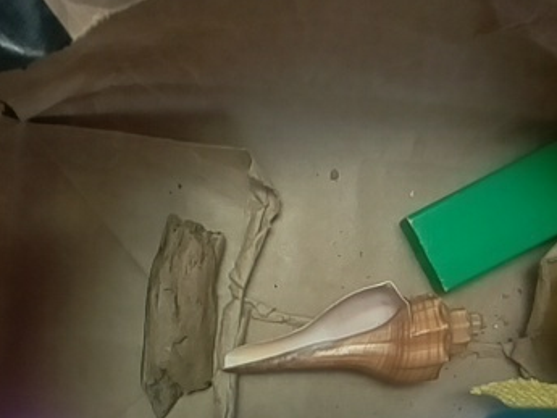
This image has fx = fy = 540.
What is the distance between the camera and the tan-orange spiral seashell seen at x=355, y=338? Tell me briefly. The range from the camera to the tan-orange spiral seashell seen at x=355, y=338 is 17.0 cm.
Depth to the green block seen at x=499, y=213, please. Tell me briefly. Along the camera's viewing axis, the green block seen at x=499, y=213 is 18.3 cm out.
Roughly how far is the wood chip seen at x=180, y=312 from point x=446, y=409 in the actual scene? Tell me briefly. The wood chip seen at x=180, y=312 and point x=446, y=409 are 10.1 cm apart.
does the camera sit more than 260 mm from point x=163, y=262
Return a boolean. false
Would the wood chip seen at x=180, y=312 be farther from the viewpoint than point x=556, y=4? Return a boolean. true
